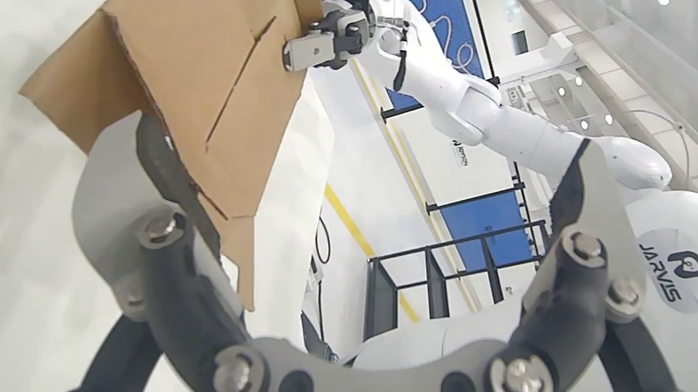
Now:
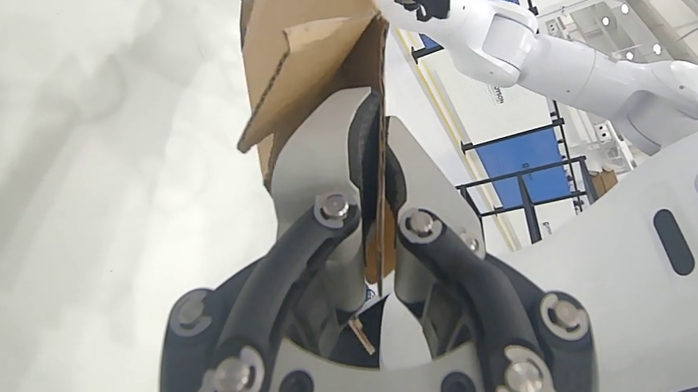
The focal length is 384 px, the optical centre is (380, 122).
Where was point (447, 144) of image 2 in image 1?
[412, 205]
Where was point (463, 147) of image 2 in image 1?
[427, 208]
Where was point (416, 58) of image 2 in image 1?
[385, 118]
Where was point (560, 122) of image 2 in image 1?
[521, 185]
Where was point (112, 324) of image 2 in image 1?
hidden
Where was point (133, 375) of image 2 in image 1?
out of view
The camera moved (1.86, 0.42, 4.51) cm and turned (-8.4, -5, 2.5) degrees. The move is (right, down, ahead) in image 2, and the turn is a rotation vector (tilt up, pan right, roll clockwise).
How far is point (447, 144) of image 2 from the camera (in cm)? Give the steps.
In image 1: (412, 205)
Lens distortion: small
Corrected for the turn = (412, 205) rotated by (8.4, 5, -2.5) degrees = (447, 146)
Parallax in y = 146 - 144 = 2 px, too small to triangulate
Depth ≈ 366.1 cm
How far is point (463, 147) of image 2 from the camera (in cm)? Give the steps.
In image 1: (427, 208)
Lens distortion: small
Corrected for the turn = (427, 208) rotated by (8.4, 5, -2.5) degrees = (463, 148)
Parallax in y = 148 - 147 = 1 px, too small to triangulate
Depth ≈ 398.6 cm
